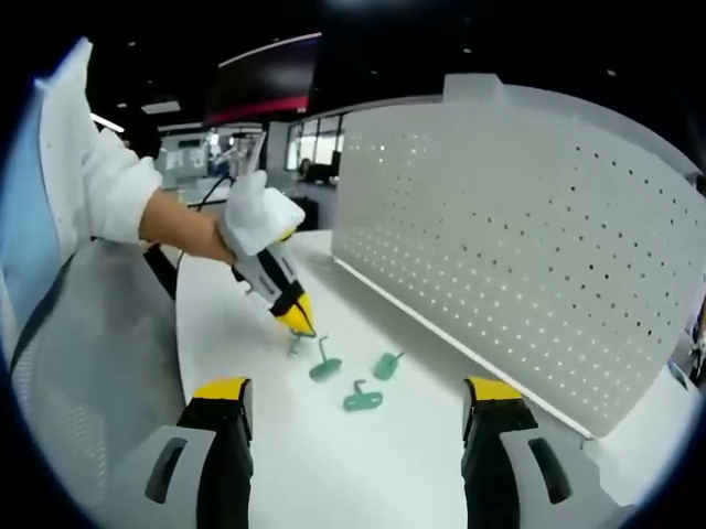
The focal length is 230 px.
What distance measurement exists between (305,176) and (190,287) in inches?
111.88

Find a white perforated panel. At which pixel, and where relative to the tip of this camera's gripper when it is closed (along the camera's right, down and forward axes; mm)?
(519,220), offset (192, -121, 110)

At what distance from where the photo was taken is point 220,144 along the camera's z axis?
4.016 meters

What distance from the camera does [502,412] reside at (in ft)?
0.227

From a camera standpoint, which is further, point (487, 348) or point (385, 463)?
point (487, 348)

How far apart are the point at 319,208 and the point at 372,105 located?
9.216 feet

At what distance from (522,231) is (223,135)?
5833mm

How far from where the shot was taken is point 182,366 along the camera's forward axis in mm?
224

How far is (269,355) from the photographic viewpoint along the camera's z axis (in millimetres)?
282

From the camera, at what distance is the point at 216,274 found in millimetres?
448

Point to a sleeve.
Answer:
(110,187)

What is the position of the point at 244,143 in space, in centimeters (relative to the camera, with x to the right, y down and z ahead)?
(-226.6, -260.6, 377.7)

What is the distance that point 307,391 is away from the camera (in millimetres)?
242

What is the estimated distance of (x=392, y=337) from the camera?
13.90 inches

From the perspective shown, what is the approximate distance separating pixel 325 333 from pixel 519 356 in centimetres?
29.0

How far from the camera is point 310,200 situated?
2695 millimetres

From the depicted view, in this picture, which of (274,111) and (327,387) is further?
(274,111)

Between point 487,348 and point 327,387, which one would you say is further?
point 487,348

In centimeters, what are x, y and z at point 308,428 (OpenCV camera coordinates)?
(-5.0, 15.9, 19.9)
